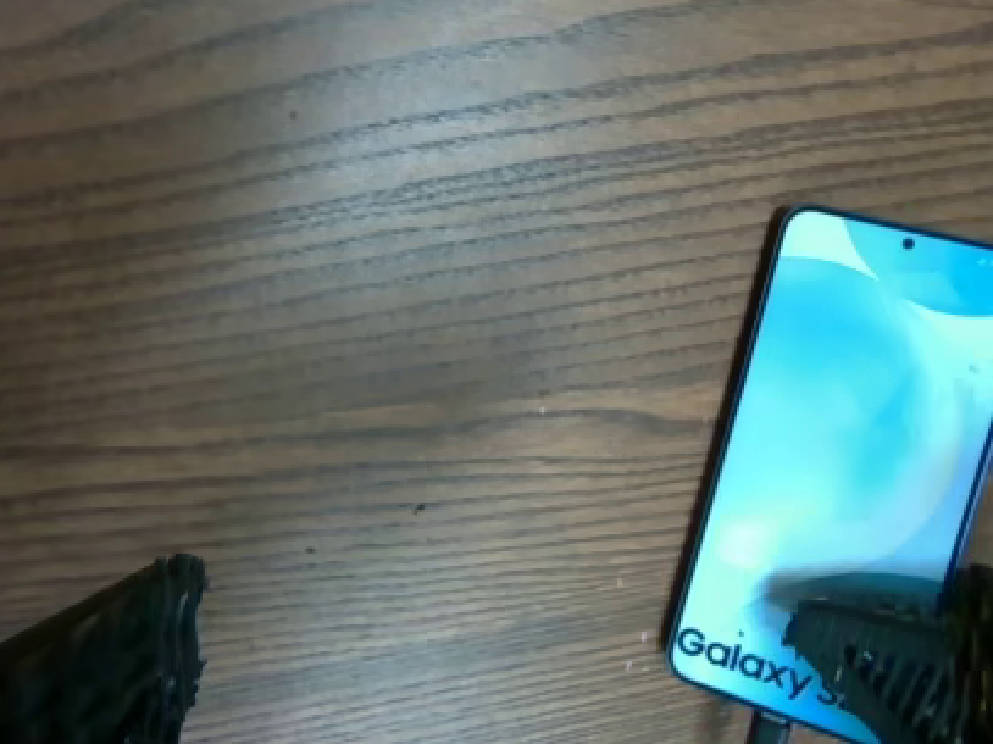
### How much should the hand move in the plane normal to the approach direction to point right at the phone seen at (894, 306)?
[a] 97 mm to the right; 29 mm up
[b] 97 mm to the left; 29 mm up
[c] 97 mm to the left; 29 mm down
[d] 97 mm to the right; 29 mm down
[d] 97 mm to the right; 29 mm down

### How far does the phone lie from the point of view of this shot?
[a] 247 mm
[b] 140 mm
[a] 247 mm

